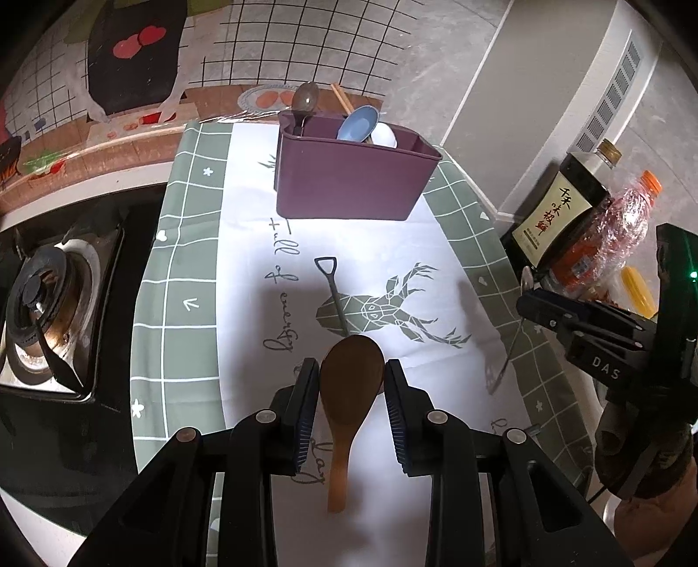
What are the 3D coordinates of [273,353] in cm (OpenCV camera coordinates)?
(-6.3, 4.8, 21.1)

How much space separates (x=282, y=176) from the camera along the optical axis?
254 mm

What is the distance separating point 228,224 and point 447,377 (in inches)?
10.96

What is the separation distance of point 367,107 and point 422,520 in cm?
40.4

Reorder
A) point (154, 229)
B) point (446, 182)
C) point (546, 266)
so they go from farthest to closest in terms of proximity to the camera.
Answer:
point (446, 182), point (546, 266), point (154, 229)

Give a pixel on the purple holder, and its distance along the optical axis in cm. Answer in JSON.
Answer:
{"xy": [349, 183], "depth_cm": 27.6}

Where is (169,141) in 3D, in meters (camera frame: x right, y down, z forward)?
(-0.271, -0.230, 0.286)

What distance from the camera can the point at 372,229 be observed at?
32.6 centimetres

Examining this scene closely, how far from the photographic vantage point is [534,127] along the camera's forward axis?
9.90 inches

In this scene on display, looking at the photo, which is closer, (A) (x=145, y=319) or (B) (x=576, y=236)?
(A) (x=145, y=319)

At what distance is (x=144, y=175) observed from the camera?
28.3 centimetres

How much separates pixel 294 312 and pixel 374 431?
0.405ft

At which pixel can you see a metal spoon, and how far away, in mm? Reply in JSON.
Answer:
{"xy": [515, 336], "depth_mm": 288}

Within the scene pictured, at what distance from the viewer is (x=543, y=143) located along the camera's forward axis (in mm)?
246

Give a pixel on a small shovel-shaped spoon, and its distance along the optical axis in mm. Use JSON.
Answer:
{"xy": [333, 294], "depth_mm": 259}

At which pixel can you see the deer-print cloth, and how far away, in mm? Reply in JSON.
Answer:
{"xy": [244, 244], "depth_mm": 261}

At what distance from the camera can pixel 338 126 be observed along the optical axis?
0.279 metres

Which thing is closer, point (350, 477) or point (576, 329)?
point (576, 329)

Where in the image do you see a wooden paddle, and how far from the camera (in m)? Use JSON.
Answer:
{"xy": [349, 392], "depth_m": 0.113}

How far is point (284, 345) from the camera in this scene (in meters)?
0.218

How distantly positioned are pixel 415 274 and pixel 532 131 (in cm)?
27.6

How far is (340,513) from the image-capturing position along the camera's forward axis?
5.91 inches
